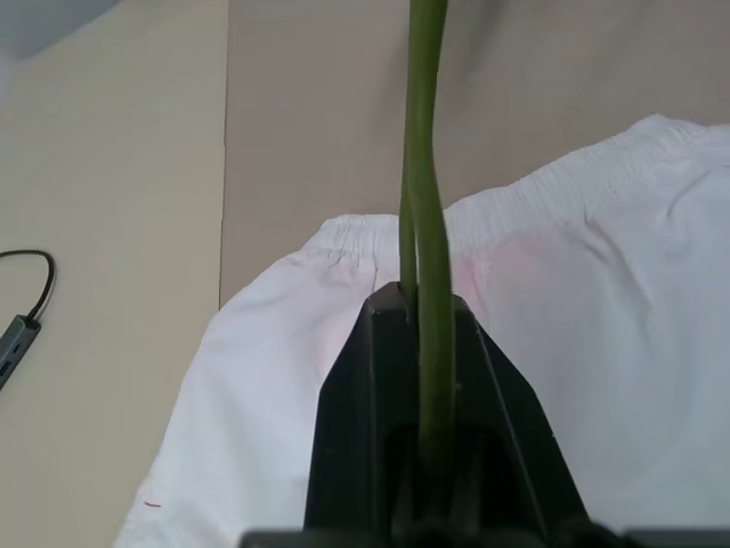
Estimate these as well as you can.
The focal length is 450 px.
the spot at (41, 275) further than 70 centimetres from cam
[A] No
[B] Yes
[A]

Which one is less deep in the scene, the spot at (303, 194) or the shorts located at (593, 287)?
[A] the spot at (303, 194)
[B] the shorts located at (593, 287)
[B]

Estimate the true distance between the shorts located at (593, 287) and the spot at (303, 194).
[A] 10.2 centimetres
[B] 20.6 centimetres
[C] 41.6 centimetres
[B]

What depth would a depth sensor at the camera report for the spot at (204, 275)?
[A] 34.5 centimetres
[B] 50.8 centimetres
[A]

Is the spot at (51, 372) at less than 20 centimetres from the camera?
[A] No
[B] Yes
[A]

What's the range from the camera to the spot at (698, 453)?
[A] 31.4 centimetres
[B] 10.4 centimetres
[C] 18.0 centimetres
[C]

Estimate the distance from the camera to the spot at (340, 405).
[A] 2.7 centimetres
[B] 6.4 centimetres
[C] 4.2 centimetres
[D] 9.8 centimetres
[B]

Estimate the real-world distance between the spot at (525, 264) and the spot at (51, 372).
[A] 75.5 centimetres
[B] 11.1 centimetres
[C] 39.8 centimetres
[D] 21.0 centimetres
[C]

